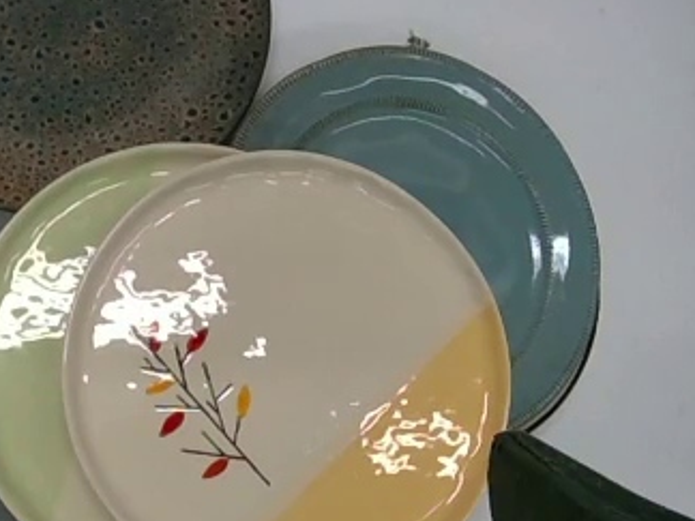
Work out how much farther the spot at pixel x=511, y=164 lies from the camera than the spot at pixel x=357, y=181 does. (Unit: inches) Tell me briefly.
The spot at pixel x=511, y=164 sits 3.3 in further back.

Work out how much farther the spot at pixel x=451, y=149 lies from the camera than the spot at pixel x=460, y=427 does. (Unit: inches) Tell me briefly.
The spot at pixel x=451, y=149 sits 3.8 in further back.

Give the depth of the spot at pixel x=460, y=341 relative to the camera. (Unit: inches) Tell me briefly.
Approximately 16.0 in.

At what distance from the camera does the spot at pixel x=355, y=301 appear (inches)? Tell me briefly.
Roughly 16.0 in.

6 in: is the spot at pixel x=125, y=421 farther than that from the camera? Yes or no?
Yes

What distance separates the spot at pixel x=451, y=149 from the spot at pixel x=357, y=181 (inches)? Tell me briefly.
Somewhere around 3.8 in.

